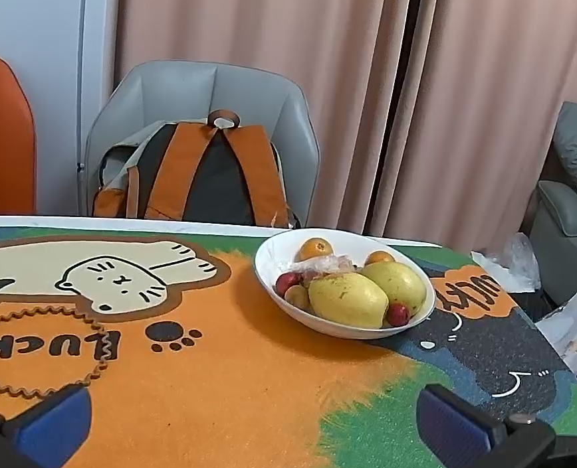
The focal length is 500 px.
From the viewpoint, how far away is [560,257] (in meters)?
1.89

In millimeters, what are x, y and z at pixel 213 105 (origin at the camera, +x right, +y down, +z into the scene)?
(-158, -276, 1022)

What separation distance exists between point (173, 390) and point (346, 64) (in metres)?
1.50

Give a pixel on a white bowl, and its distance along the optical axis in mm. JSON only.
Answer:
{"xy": [359, 332], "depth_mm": 459}

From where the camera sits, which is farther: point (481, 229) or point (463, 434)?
point (481, 229)

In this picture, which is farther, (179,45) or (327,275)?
(179,45)

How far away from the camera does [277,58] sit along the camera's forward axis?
5.263ft

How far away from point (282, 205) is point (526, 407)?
580 mm

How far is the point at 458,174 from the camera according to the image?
6.387 feet

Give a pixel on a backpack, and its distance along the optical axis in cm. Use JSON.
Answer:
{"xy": [195, 174], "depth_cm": 88.7}

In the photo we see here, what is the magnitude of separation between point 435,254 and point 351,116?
3.653 feet

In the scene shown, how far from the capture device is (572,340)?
1527mm

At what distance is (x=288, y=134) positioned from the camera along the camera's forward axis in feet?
3.24

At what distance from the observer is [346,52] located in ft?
5.41

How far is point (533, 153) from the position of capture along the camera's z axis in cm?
200.7

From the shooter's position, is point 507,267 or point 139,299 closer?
point 139,299

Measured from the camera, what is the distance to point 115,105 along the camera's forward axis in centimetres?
93.7

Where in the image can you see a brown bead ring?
[36,353]

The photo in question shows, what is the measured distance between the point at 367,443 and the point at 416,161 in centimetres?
160.7

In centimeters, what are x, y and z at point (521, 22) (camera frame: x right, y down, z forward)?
(92.5, -84.4, 167.4)
